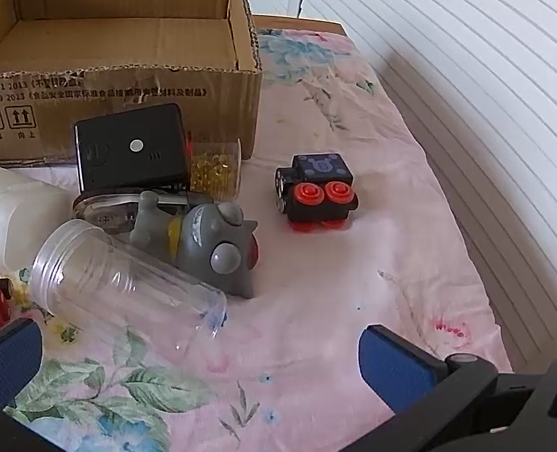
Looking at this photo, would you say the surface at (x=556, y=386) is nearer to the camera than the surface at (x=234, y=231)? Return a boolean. true
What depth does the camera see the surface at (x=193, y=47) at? 45.3 cm, roughly.
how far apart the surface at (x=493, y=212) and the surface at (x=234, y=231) ~36.0 cm
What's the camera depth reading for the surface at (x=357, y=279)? Its depth is about 30.4 cm.
